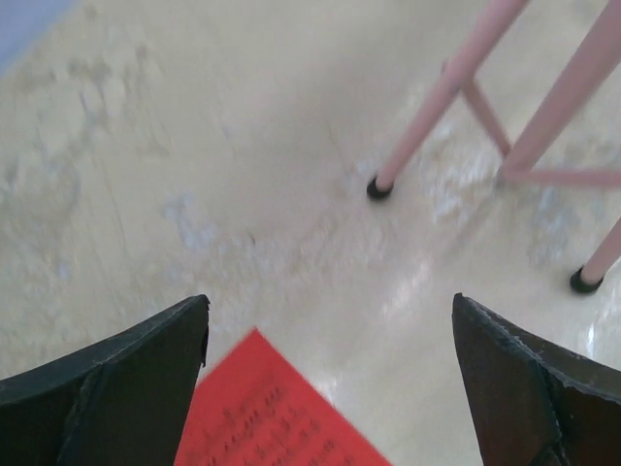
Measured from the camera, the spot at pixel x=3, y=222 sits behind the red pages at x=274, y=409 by 8.5 cm.
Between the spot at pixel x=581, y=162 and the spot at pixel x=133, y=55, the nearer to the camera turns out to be the spot at pixel x=581, y=162.
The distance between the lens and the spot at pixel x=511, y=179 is 32.6 cm.
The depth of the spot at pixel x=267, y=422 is 32.6 cm.
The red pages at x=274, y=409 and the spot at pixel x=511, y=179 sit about 26.5 cm from each other.
